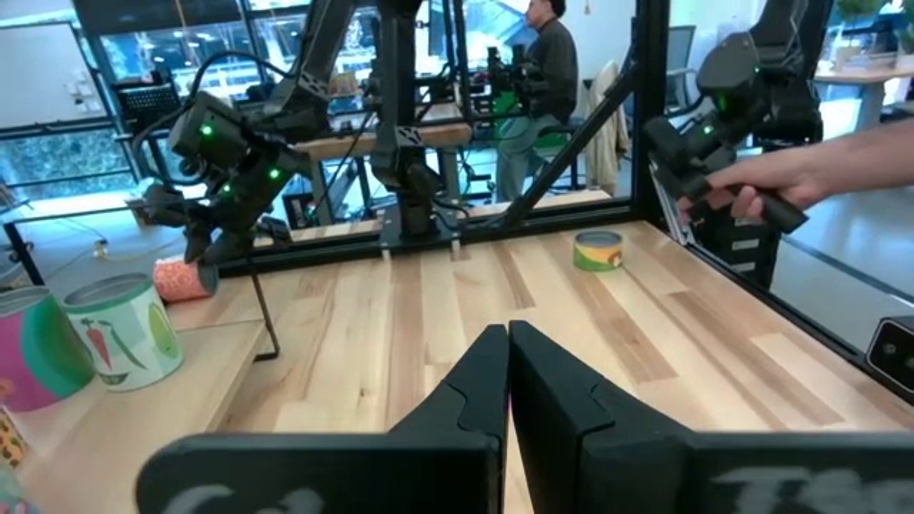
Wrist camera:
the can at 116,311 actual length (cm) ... 9.5
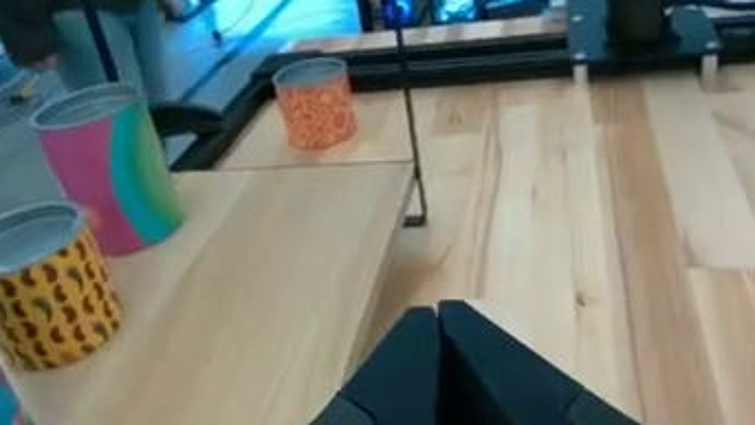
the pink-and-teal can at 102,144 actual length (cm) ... 9.8
